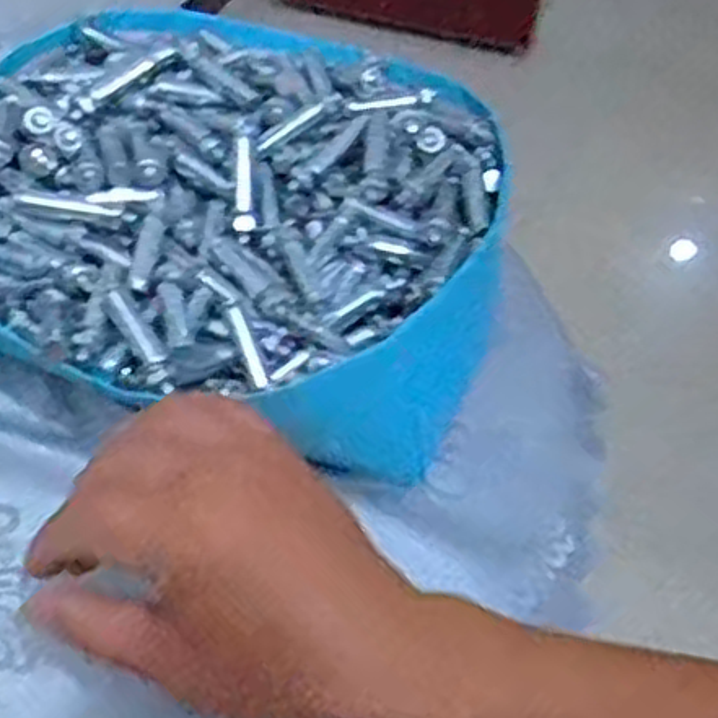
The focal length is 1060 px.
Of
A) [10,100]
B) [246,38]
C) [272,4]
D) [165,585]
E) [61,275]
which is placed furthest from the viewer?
[272,4]

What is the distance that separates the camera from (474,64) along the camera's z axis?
2307mm

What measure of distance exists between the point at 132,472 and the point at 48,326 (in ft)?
0.479

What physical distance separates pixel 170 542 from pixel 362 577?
0.210 ft

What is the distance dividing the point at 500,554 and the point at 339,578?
171 mm

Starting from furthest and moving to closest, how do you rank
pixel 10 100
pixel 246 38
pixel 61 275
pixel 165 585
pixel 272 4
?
pixel 272 4
pixel 246 38
pixel 10 100
pixel 61 275
pixel 165 585

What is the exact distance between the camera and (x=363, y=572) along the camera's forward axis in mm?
353

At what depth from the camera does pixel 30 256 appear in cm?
47.6

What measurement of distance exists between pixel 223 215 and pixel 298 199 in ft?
0.131

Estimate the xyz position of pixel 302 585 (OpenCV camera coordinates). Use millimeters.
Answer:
(-18, 70, 334)

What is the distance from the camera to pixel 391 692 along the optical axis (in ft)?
1.118

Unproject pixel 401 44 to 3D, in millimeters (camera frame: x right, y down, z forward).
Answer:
(94, -694, 2333)

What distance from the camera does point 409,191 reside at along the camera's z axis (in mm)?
526

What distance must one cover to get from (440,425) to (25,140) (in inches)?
9.72

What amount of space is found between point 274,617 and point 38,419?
0.233 m

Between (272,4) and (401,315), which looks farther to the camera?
(272,4)

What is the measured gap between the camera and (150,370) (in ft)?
1.452

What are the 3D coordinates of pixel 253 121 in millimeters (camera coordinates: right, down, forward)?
(-54, -121, 536)

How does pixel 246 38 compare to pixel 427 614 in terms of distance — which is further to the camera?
pixel 246 38

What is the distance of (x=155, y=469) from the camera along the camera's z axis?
350mm

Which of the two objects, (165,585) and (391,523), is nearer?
(165,585)

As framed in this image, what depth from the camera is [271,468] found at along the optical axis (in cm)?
35.8

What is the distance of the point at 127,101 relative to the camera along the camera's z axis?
54.5 cm
